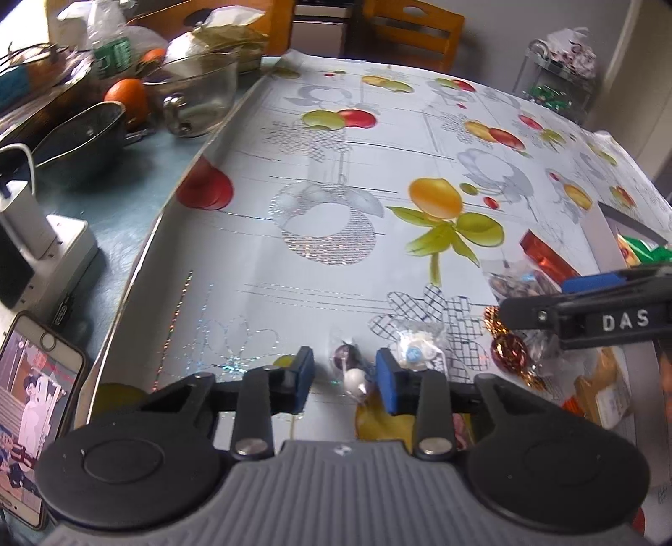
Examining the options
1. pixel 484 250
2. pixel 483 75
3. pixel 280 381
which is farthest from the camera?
pixel 483 75

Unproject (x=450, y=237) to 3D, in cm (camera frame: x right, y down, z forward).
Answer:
(9.0, -3.4, 24.2)

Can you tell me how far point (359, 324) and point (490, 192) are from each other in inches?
8.43

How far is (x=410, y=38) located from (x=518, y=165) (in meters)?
1.107

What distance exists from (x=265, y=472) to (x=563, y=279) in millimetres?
269

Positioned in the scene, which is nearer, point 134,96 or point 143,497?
point 143,497

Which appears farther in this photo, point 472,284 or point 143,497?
point 472,284

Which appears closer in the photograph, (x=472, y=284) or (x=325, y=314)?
(x=325, y=314)

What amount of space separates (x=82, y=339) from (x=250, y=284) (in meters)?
0.132

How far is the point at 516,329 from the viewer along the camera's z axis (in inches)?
6.27

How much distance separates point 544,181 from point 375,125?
0.755 ft

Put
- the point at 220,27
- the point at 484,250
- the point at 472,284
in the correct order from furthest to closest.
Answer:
the point at 220,27 → the point at 484,250 → the point at 472,284

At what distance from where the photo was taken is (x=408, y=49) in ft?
3.453

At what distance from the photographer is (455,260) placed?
22.9 cm

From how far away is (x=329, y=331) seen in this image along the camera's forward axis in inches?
7.23

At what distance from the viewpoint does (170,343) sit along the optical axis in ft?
0.519

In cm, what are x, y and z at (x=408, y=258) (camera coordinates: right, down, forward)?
(4.9, -1.5, 22.3)

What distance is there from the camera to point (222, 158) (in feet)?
0.826

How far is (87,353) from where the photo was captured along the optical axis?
15.1 cm

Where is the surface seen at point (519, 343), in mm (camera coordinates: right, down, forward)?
(114, 41, 172)

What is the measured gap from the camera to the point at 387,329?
18.9cm

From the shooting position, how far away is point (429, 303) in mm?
203

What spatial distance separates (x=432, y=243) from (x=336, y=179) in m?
0.103
